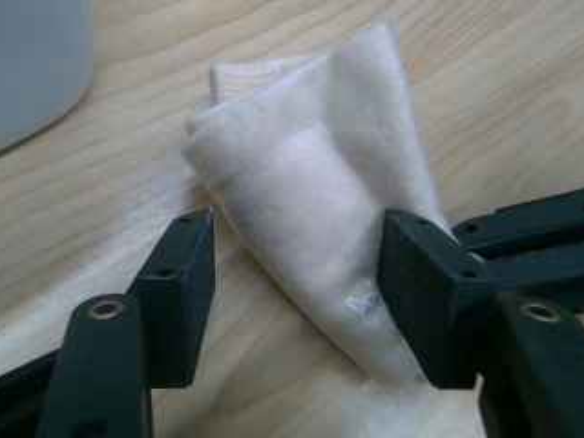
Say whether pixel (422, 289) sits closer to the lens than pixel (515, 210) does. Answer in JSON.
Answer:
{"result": true}
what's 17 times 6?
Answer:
17 times 6 is 102.
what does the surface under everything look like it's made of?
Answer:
It looks like light wood or a wood-effect laminate, going by the grain.
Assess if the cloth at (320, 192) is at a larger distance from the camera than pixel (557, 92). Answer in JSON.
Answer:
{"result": false}
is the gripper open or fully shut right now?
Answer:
It's open, with a clear gap between the two fingers.
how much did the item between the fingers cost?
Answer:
Can't tell the price from a photo.
